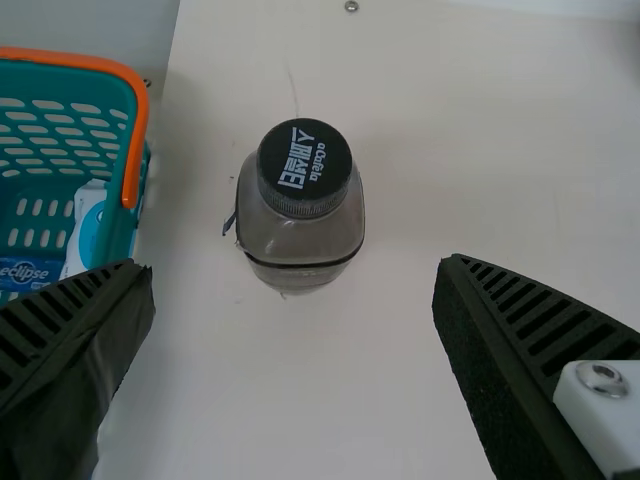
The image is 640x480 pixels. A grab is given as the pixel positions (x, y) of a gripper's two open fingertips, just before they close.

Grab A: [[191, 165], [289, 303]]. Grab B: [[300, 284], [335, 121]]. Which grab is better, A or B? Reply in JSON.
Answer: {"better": "B", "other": "slips"}

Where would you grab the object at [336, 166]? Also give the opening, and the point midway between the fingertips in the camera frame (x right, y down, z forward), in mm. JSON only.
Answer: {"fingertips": [[267, 128], [355, 263]], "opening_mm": 80, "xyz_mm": [-5, -20, 186]}

